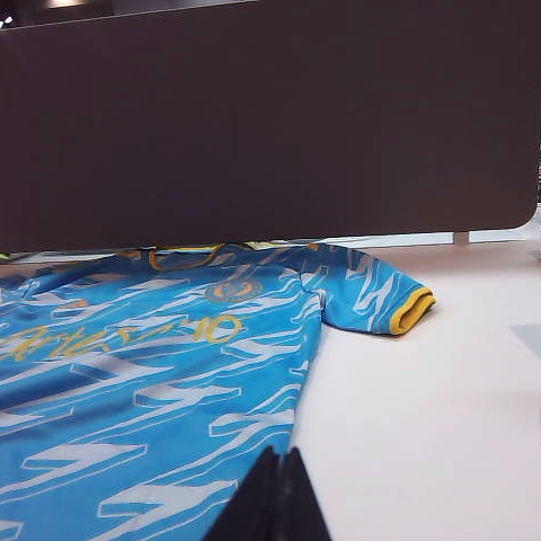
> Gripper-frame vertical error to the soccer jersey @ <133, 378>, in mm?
Shift 257 millimetres down.
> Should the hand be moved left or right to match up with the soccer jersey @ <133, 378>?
Left, as far as I can tell.
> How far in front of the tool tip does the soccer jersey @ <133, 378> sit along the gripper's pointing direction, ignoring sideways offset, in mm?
291 millimetres ahead.
